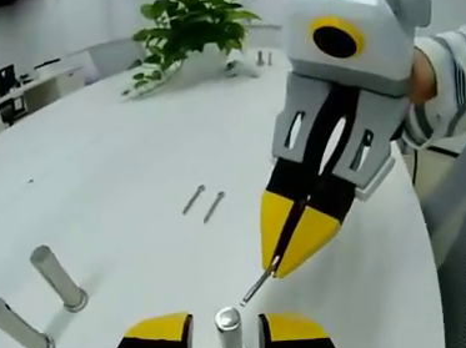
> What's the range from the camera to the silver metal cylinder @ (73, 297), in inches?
7.4 in
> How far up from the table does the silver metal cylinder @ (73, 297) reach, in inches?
2.5 in
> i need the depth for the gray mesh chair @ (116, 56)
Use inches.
49.3 in
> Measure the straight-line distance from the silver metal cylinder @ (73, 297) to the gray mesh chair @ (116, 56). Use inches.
57.6 in
